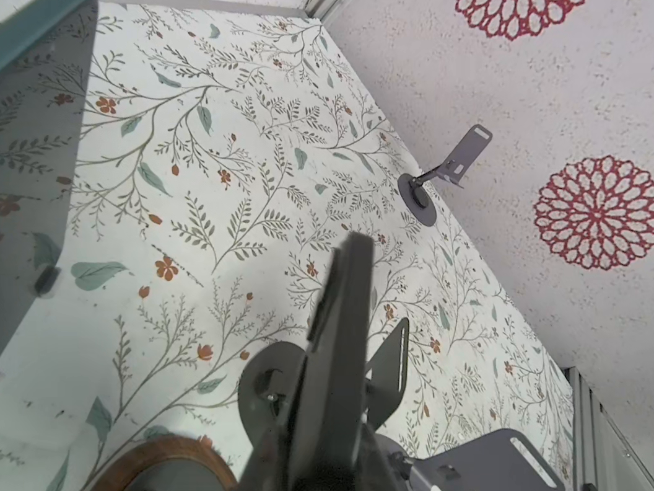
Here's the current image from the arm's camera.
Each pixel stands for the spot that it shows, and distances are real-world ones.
The distance from the spot at pixel (395, 362) to the spot at pixel (563, 397) is 0.532 m.
Relative to the camera, the spot at pixel (571, 149) sits at a depth of 0.628 m.
The image puts the spot at pixel (563, 397) at a depth of 0.662 m.
The actual distance between the spot at pixel (571, 149) and the spot at pixel (383, 128) is close to 0.286 m.
In camera coordinates, the spot at pixel (395, 362) has a depth of 0.262 m.
Checking the spot at pixel (28, 157) against the spot at pixel (139, 93), the farther from the camera turns out to be the spot at pixel (139, 93).
The spot at pixel (383, 128) has a depth from the camera of 0.649 m.
The range from the camera to the spot at pixel (515, 356) is 0.609 m.
